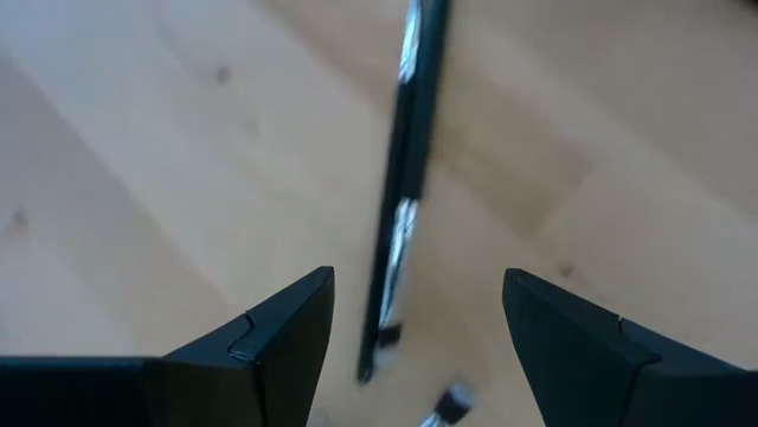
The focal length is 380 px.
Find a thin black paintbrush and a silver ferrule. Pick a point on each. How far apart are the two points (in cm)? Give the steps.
Thin black paintbrush: pixel (424, 21), depth ≈ 13.1 cm
Silver ferrule: pixel (404, 225), depth ≈ 13.3 cm
Gap across the image ≈ 7.1 cm
Depth gap = 13.3 - 13.1 = 0.2 cm
Distance = √(gap across the image² + depth gap²) = √(7.1² + 0.2²) = 7.1 cm
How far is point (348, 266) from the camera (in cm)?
13.8
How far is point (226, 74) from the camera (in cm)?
15.2
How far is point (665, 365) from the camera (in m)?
0.057
